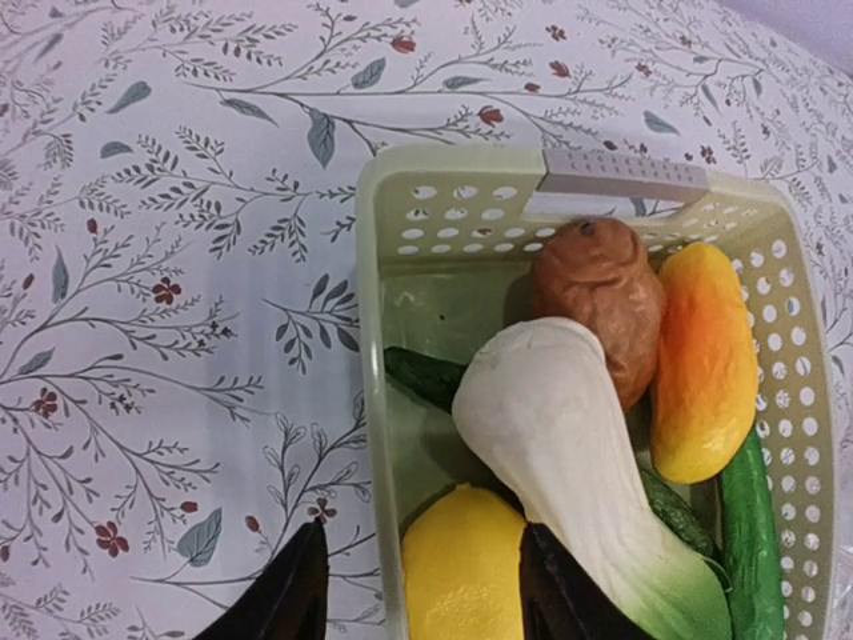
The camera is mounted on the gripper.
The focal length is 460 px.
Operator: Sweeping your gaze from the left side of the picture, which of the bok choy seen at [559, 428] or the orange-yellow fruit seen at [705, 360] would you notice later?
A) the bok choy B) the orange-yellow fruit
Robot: B
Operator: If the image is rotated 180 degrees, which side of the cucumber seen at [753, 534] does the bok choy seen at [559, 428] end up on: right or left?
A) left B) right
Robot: B
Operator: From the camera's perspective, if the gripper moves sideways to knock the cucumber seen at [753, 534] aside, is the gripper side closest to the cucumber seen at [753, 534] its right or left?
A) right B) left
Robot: A
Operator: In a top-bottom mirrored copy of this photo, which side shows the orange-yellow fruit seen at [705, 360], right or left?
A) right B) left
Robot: A
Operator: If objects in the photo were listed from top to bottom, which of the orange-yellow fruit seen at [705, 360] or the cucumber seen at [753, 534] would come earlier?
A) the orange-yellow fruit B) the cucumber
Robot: A
